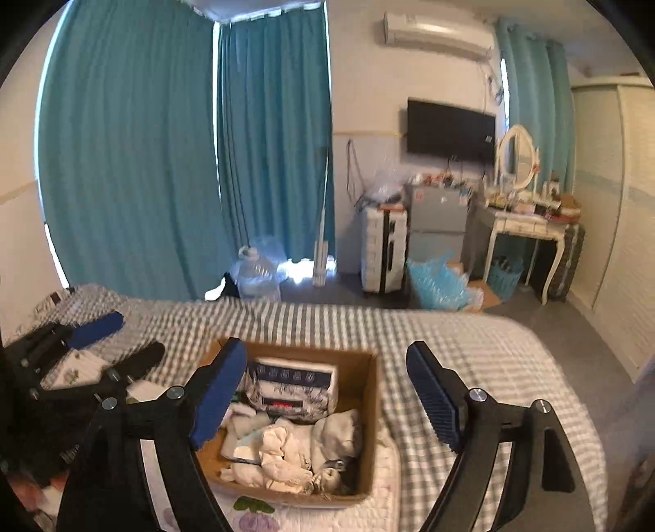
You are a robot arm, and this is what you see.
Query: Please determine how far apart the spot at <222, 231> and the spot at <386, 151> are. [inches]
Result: 57.3 in.
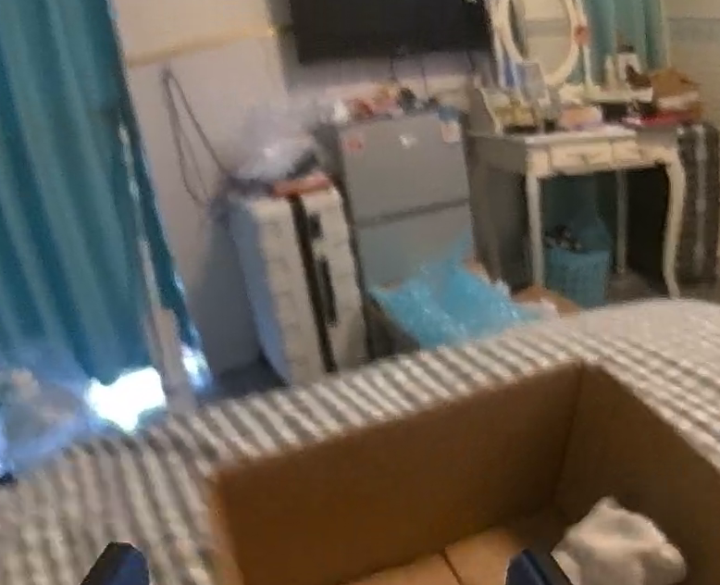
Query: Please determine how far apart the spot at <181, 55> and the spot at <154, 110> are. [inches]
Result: 8.2 in.
